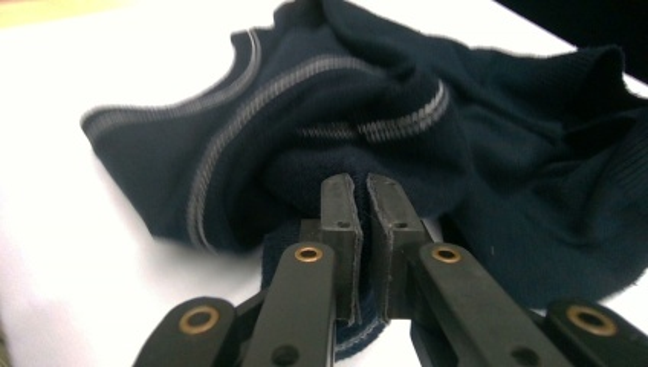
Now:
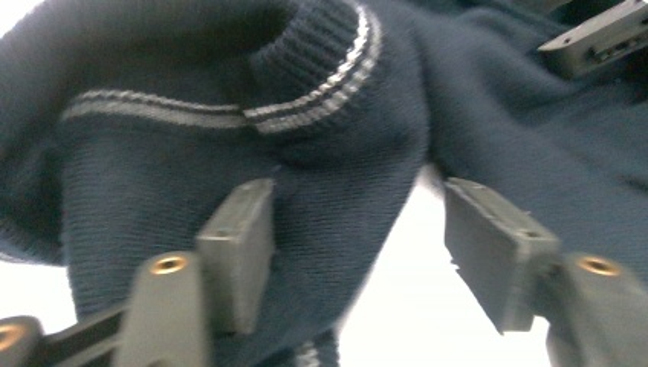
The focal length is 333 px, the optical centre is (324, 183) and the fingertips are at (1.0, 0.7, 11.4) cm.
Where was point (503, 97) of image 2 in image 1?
[487, 177]
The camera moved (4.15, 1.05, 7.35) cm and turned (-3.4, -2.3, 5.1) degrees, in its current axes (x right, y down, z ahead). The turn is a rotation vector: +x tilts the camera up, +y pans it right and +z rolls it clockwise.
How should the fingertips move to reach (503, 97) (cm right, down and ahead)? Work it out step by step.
Same point in image 1: (487, 177)
Lens distortion: small
With the camera's turn undone = (487, 177) rotated by (3.4, 2.3, -5.1) degrees = (503, 141)
Shift in y = 141 - 97 = 44 px
Pixels from centre = 141 - 183 = -42 px
Depth = (focal length * move down - pixels from centre * move ahead) / shift = (333 * 1.05 - (-42) * 7.35) / 44 = (349.65 - (-308.7)) / 44 = 658.35 / 44 = 15.0 cm
Right of the camera = (x - centre x) * depth / focal length = (503 - 324) * 15.0 / 333 = 8.1 cm
Down from the camera = (y - centre y) * depth / focal length = (97 - 183) * 15.0 / 333 = -3.9 cm
From the fingertips = (right, down, depth) - fingertips = (8.1, -3.9, 15.0) - (1.0, 0.7, 11.4) = (7.1, -4.6, 3.6) cm
Is that point where the fingertips would close? no
